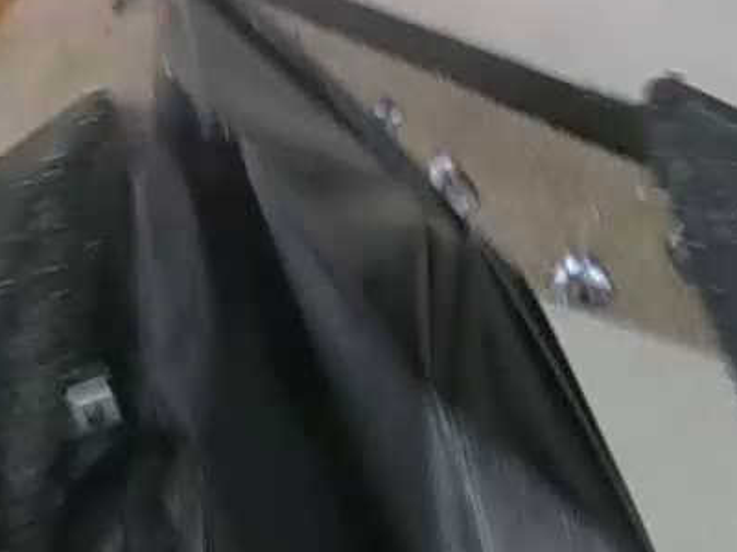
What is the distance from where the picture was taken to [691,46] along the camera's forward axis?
2.132 feet

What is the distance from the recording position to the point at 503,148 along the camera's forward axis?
87.8 cm

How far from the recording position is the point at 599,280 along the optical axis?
2.497ft

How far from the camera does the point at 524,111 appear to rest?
2.885 feet
